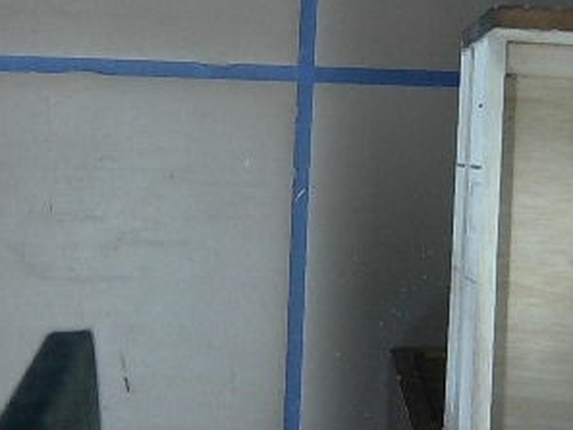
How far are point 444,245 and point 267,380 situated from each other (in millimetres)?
135

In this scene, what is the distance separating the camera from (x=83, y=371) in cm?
14.0

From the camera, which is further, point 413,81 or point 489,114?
point 413,81

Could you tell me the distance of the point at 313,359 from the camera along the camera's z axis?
552 mm

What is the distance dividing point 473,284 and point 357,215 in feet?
0.50

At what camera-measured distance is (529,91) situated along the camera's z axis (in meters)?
0.40

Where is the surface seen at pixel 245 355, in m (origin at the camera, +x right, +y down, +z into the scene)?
(-0.024, 0.084, 0.552)

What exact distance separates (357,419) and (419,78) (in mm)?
210

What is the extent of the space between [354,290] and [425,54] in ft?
0.48

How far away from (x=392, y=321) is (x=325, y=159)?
4.18 inches

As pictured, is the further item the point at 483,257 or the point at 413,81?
the point at 413,81

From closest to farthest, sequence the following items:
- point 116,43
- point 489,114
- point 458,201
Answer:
point 489,114
point 458,201
point 116,43

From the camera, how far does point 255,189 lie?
53.9 centimetres

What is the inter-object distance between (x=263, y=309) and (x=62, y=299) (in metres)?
0.12

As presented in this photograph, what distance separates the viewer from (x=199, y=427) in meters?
0.56

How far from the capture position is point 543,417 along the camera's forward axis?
421mm

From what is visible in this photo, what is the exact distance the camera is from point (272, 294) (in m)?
0.55

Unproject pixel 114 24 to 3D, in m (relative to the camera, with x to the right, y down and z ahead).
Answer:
(-0.103, -0.114, 0.526)

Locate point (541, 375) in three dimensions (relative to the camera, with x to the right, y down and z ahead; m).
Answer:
(0.117, 0.073, 0.418)

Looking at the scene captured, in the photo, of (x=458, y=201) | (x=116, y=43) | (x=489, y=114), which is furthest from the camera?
(x=116, y=43)

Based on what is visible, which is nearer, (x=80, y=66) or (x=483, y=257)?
(x=483, y=257)

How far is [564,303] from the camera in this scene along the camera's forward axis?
415 millimetres

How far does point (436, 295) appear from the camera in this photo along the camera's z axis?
546 mm
